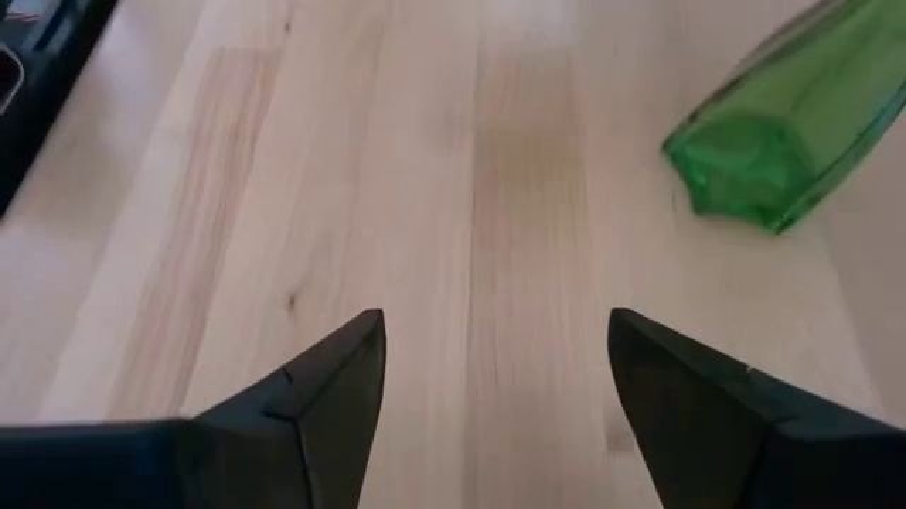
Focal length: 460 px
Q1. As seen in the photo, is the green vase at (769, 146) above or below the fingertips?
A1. above

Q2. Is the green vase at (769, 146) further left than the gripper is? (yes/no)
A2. no

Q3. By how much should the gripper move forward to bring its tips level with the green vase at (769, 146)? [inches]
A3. 2.9

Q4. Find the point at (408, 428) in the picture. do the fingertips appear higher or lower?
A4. higher

